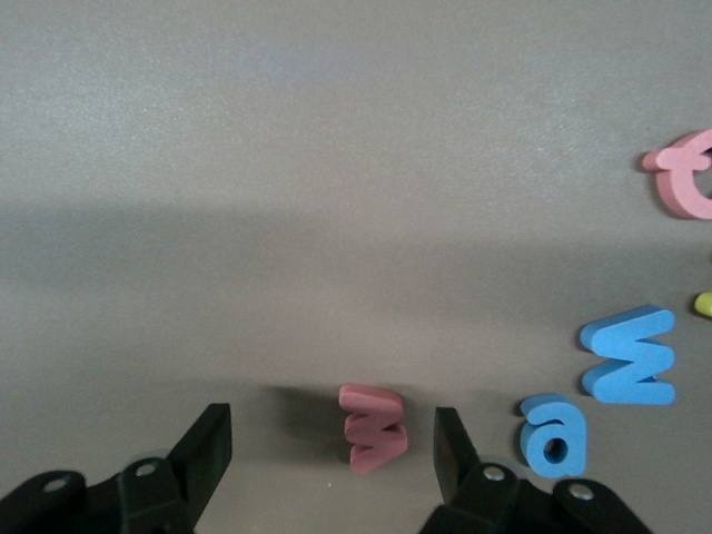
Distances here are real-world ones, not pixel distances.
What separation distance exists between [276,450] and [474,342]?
3.64 inches

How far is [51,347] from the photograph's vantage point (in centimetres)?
17.1

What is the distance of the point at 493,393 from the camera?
0.568ft

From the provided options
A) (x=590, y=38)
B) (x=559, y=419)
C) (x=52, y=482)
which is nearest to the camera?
(x=52, y=482)

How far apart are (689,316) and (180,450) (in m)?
0.188

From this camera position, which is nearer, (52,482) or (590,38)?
(52,482)

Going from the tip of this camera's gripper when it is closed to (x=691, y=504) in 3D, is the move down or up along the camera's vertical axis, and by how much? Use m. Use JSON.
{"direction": "down", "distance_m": 0.036}

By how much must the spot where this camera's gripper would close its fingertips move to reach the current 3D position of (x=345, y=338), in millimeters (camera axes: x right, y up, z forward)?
(5, 36, 5)

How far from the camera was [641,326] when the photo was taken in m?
0.161

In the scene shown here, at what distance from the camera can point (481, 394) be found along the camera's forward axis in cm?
17.3

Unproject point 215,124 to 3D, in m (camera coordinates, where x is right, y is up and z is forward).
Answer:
(-0.052, 0.053, 0.154)

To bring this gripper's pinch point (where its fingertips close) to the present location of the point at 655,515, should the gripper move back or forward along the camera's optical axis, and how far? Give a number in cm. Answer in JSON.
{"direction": "forward", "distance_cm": 1.9}

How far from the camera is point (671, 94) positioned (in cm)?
15.2

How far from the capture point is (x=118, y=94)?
153 millimetres

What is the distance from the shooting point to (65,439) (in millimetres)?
178

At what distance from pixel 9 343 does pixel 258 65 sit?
14.7cm

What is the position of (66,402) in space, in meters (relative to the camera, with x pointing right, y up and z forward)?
(-0.120, -0.053, 0.175)

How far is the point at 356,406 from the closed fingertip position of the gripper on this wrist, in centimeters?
1.4

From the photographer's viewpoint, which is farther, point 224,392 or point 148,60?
point 224,392

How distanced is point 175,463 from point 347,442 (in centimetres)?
7.8

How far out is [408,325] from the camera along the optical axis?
168 millimetres

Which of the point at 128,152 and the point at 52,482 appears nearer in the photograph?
the point at 52,482

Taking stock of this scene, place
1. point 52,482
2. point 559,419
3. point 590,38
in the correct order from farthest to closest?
point 559,419 → point 590,38 → point 52,482

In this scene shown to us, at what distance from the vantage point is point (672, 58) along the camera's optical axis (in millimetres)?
149

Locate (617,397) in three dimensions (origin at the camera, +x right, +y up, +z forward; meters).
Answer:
(0.100, -0.049, 0.166)

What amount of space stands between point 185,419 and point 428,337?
0.344 feet

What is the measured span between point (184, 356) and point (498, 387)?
0.415 ft
